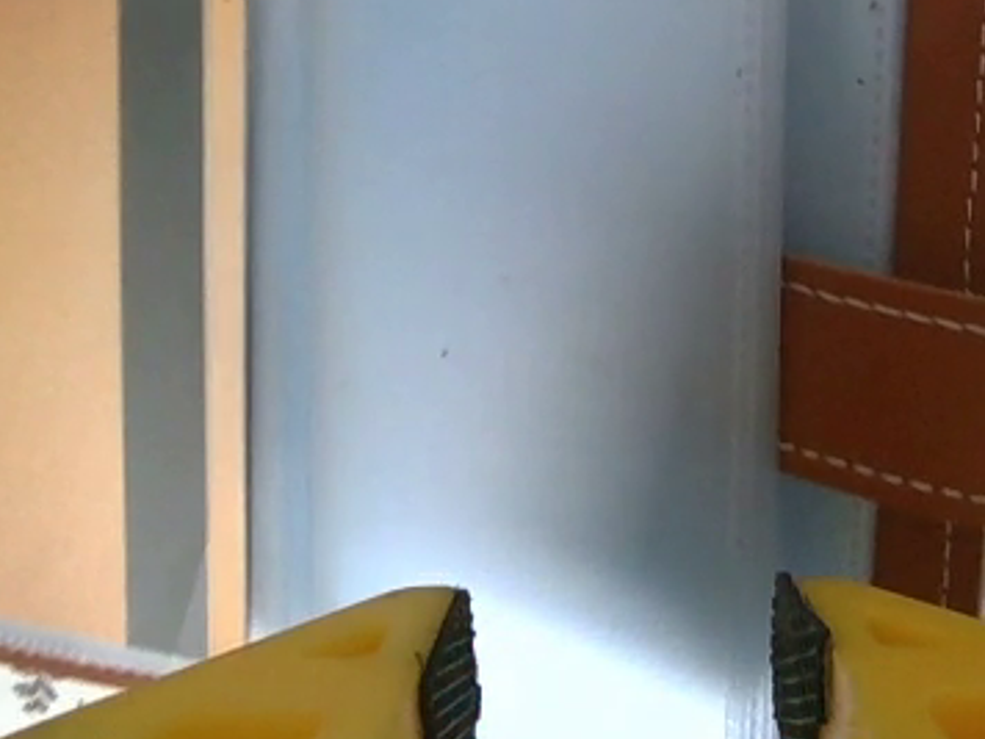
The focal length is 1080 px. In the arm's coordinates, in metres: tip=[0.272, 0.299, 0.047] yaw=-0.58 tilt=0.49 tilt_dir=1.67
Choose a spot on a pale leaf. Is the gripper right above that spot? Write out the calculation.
Pale leaf: at (549, 305)
Spot straight below the gripper: (690, 543)
Offset right in the image ≈ -0.015 m
Offset up in the image ≈ 0.025 m
Image right, in the arm's axes = (cos(yaw), sin(yaw)) = (cos(-0.58), sin(-0.58)) = (0.836, -0.548)
Image up, in the arm's axes = (-sin(yaw), cos(yaw)) = (0.548, 0.836)
Move = offset right * image right + offset up * image up = -0.015 * (0.836, -0.548) + 0.025 * (0.548, 0.836) = (0.001, 0.029) m
Target = tip + move = (0.272, 0.299) + (0.001, 0.029) = (0.273, 0.328) m
Length of the move = sqrt(0.001^2 + 0.029^2) = 0.029 m
Lined up (within 0.02 m)? 0.029 >= 0.02, so no
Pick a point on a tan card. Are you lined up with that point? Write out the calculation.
Tan card: at (23, 305)
Spot straight below the gripper: (690, 543)
Offset right in the image ≈ -0.090 m
Offset up in the image ≈ 0.022 m
Image right, in the arm's axes = (cos(yaw), sin(yaw)) = (cos(-0.58), sin(-0.58)) = (0.836, -0.548)
Image up, in the arm's axes = (-sin(yaw), cos(yaw)) = (0.548, 0.836)
Move = offset right * image right + offset up * image up = -0.090 * (0.836, -0.548) + 0.022 * (0.548, 0.836) = (-0.063, 0.068) m
Target = tip + move = (0.272, 0.299) + (-0.063, 0.068) = (0.209, 0.367) m
Length of the move = sqrt((-0.063)^2 + 0.068^2) = 0.093 m
Lined up (within 0.02 m)? 0.093 >= 0.02, so no
